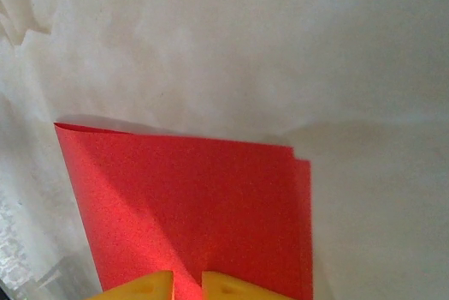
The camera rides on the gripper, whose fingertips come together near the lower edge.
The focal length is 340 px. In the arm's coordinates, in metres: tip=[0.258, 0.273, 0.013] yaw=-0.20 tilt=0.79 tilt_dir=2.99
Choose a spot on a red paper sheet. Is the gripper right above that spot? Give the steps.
Red paper sheet: pixel (189, 206)
Going straight down, the gripper lands at: (196, 283)
Error right in the image: about -0.003 m
Error up in the image: about 0.026 m
Image right, in the arm's axes = (cos(yaw), sin(yaw)) = (cos(-0.20), sin(-0.20)) = (0.980, -0.199)
Image up, in the arm's axes = (-sin(yaw), cos(yaw)) = (0.199, 0.980)
Move = error right * image right + error up * image up = -0.003 * (0.980, -0.199) + 0.026 * (0.199, 0.980) = (0.002, 0.026) m
Goal = tip + move = (0.258, 0.273) + (0.002, 0.026) = (0.260, 0.299) m
Length of the move = sqrt(0.002^2 + 0.026^2) = 0.026 m
Lined up (within 0.02 m)? 0.026 >= 0.02, so no
